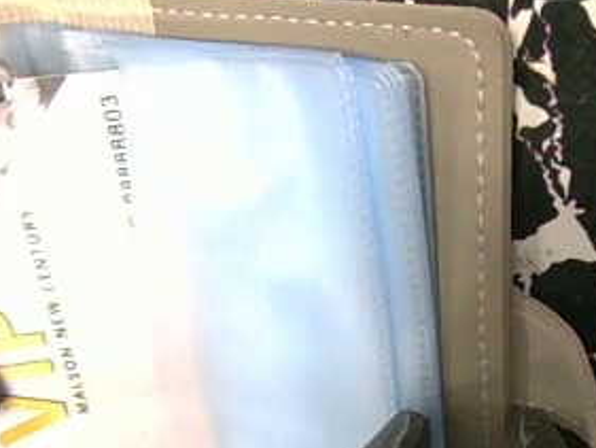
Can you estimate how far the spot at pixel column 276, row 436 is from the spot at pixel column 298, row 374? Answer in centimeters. Close to 1.5 cm.
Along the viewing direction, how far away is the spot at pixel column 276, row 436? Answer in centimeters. It's 16.2 cm away.
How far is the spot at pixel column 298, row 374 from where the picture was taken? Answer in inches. Roughly 6.0 in.
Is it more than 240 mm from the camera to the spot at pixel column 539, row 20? No
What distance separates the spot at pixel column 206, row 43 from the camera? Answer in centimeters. 14.4 cm, roughly.
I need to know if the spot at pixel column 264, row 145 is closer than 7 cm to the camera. No
